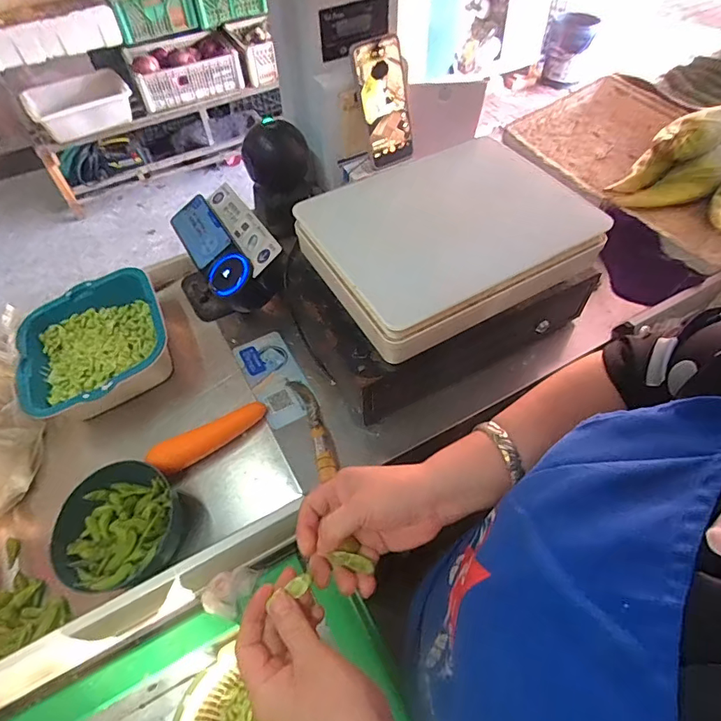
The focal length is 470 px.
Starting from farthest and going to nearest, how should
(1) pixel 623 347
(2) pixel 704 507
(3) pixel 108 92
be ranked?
(3) pixel 108 92 → (1) pixel 623 347 → (2) pixel 704 507

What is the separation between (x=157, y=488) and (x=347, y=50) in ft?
2.108

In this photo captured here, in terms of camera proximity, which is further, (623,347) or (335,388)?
(335,388)

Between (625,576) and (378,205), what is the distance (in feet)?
1.845

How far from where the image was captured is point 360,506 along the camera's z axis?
35.4 centimetres

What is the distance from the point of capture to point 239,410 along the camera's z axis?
2.224 ft

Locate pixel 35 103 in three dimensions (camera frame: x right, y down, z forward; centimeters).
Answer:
(-149.7, -118.2, 216.2)

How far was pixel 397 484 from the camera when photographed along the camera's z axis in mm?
361

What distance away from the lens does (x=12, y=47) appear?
1.918 metres

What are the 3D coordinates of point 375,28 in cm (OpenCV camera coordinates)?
(2.0, -45.1, 63.8)

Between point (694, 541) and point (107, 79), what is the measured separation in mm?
2792

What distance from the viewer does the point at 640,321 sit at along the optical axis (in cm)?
74.5

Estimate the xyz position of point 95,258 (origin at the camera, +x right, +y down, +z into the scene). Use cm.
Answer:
(-128.2, -49.1, 227.1)

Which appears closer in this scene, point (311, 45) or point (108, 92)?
point (311, 45)

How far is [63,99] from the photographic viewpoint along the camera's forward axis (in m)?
2.198

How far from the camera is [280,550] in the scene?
1.957 ft

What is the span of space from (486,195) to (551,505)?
51.5 cm

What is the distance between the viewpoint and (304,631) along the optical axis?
0.328 metres

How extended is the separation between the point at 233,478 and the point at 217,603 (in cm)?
15.9

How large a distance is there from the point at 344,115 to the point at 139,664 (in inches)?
29.39

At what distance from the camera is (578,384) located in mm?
384

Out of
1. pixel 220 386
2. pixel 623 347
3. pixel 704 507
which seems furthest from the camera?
pixel 220 386

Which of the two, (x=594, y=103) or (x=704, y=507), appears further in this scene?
(x=594, y=103)
